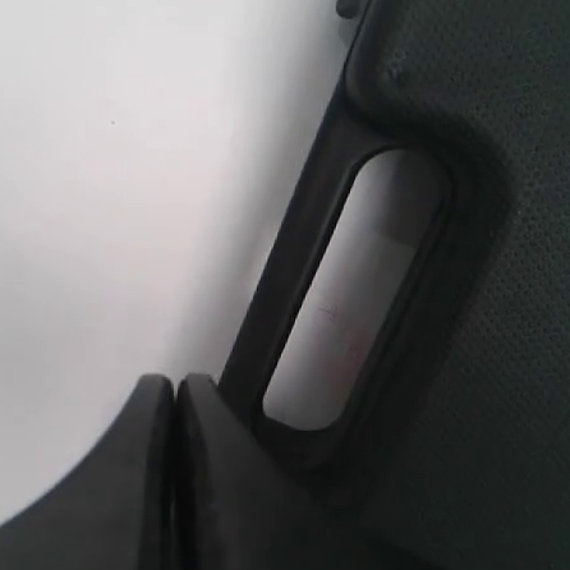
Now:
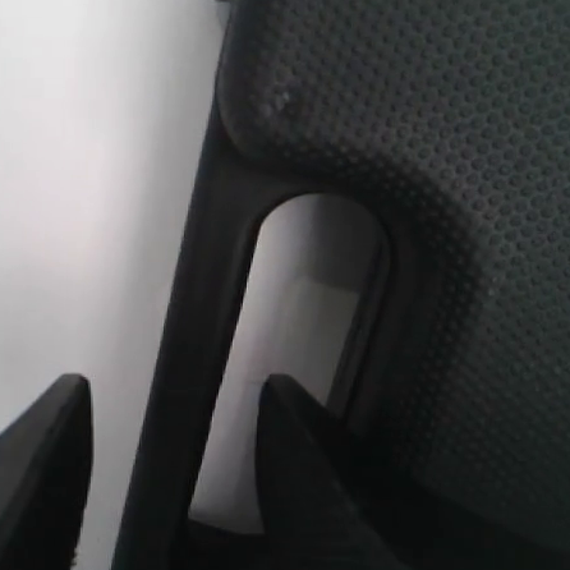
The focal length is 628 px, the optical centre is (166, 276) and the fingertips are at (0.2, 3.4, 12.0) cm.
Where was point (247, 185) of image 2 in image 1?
[355, 136]
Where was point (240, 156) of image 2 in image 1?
[357, 110]
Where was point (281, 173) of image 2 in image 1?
[384, 126]
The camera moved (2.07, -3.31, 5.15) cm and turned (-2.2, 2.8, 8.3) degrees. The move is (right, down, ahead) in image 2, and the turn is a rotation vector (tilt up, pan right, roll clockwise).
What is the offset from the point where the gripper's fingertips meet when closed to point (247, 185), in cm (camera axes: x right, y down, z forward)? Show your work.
Same point in image 1: (355, 136)
Lens distortion: small
Corrected for the turn = (355, 136) rotated by (2.2, -2.8, -8.3) degrees = (300, 89)
Parallax in y = 89 − 185 = -96 px
Pixels from centre = 89 − 276 = -187 px
Depth = (focal length × move down − pixels from centre × move ahead) / parallax = (628 × (-3.31) − (-187) × 5.15) / (-96) = (-2078.68 − (-963.05)) / (-96) = -1115.63 / (-96) = 11.6 cm
Right of the camera = (x − centre x) × depth / focal length = (247 − 166) × 11.6 / 628 = 1.5 cm
Down from the camera = (y − centre y) × depth / focal length = (185 − 276) × 11.6 / 628 = -1.7 cm
From the fingertips = (right, down, depth) − fingertips = (1.5, -1.7, 11.6) − (0.2, 3.4, 12.0) = (1.3, -5.1, -0.4) cm
Between the fingers? no
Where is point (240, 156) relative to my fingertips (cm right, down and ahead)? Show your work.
Same point in image 1: (357, 110)
Lens distortion: small
Corrected for the turn = (357, 110) rotated by (2.2, -2.8, -8.3) degrees = (299, 63)
Parallax in y = 63 − 156 = -93 px
Pixels from centre = 63 − 276 = -213 px
Depth = (focal length × move down − pixels from centre × move ahead) / parallax = (628 × (-3.31) − (-213) × 5.15) / (-93) = (-2078.68 − (-1096.95)) / (-93) = -981.73 / (-93) = 10.6 cm
Right of the camera = (x − centre x) × depth / focal length = (240 − 166) × 10.6 / 628 = 1.2 cm
Down from the camera = (y − centre y) × depth / focal length = (156 − 276) × 10.6 / 628 = -2.0 cm
From the fingertips = (right, down, depth) − fingertips = (1.2, -2.0, 10.6) − (0.2, 3.4, 12.0) = (1.0, -5.4, -1.4) cm
Between the fingers? no
